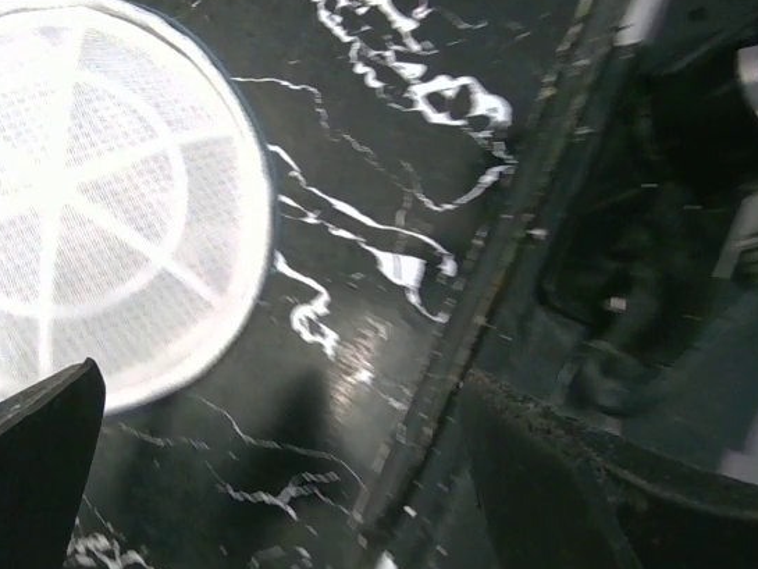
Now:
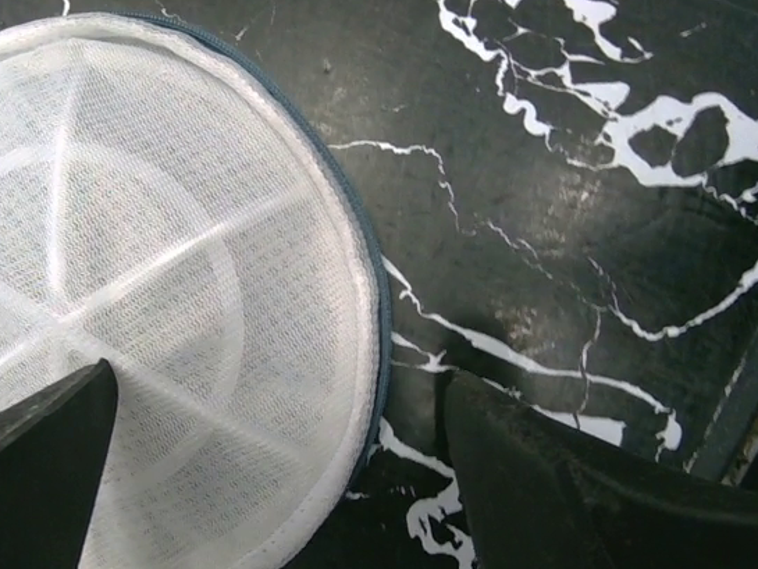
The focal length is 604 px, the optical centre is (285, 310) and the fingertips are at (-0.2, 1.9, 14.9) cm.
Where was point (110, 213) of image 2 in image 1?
[104, 119]
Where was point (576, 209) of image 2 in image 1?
[394, 132]
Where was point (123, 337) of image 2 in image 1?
[102, 196]
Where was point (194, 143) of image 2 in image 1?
[163, 85]
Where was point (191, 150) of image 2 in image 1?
[160, 89]
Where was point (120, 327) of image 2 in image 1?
[100, 190]
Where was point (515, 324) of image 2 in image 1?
[360, 196]
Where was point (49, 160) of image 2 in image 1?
[60, 79]
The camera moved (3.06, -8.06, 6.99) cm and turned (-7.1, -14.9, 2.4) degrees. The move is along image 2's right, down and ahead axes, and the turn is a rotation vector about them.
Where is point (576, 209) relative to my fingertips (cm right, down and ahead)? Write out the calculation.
Same point in image 1: (394, 132)
Lens distortion: small
With the camera's turn undone = (394, 132) rotated by (7.1, 14.9, -2.4) degrees = (568, 18)
Parallax in y = 18 - 209 = -191 px
Pixels from centre = 18 - 310 = -292 px
Depth = (focal length · move down - pixels from centre · move ahead) / parallax = (604 · (-8.06) - (-292) · 6.99) / (-191) = (-4868.24 - (-2041.08)) / (-191) = -2827.16 / (-191) = 14.8 cm
Right of the camera = (x - centre x) · depth / focal length = (576 - 285) · 14.8 / 604 = 7.1 cm
Down from the camera = (y - centre y) · depth / focal length = (209 - 310) · 14.8 / 604 = -2.5 cm
From the fingertips = (right, down, depth) - fingertips = (7.1, -2.5, 14.8) - (-0.2, 1.9, 14.9) = (7.3, -4.4, -0.1) cm
Between the fingers? no
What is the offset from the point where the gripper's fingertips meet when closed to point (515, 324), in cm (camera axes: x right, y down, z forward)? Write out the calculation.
Same point in image 1: (360, 196)
Lens distortion: small
With the camera's turn undone = (360, 196) rotated by (7.1, 14.9, -2.4) degrees = (527, 98)
Parallax in y = 98 - 324 = -226 px
Pixels from centre = 98 - 310 = -212 px
Depth = (focal length · move down - pixels from centre · move ahead) / parallax = (604 · (-8.06) - (-212) · 6.99) / (-226) = (-4868.24 - (-1481.88)) / (-226) = -3386.36 / (-226) = 15.0 cm
Right of the camera = (x - centre x) · depth / focal length = (515 - 285) · 15.0 / 604 = 5.7 cm
Down from the camera = (y - centre y) · depth / focal length = (324 - 310) · 15.0 / 604 = 0.3 cm
From the fingertips = (right, down, depth) - fingertips = (5.7, 0.3, 15.0) - (-0.2, 1.9, 14.9) = (5.9, -1.6, 0.1) cm
Between the fingers? no
